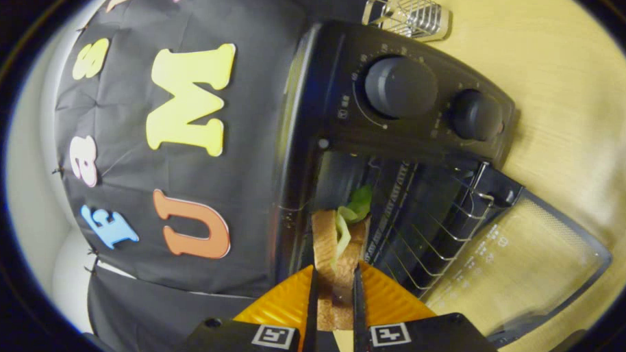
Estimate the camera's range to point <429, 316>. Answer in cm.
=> Approx. 6.5 cm
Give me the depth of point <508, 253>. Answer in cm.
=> Approx. 14.0 cm
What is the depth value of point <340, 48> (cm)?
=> Approx. 9.2 cm
